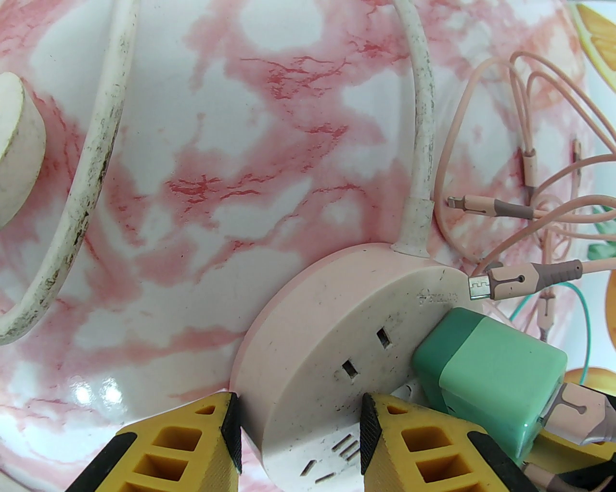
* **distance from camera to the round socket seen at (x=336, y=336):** 8 cm
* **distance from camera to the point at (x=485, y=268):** 15 cm
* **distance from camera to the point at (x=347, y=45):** 9 cm
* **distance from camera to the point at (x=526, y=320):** 22 cm
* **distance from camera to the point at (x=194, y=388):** 9 cm
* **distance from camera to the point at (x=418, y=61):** 10 cm
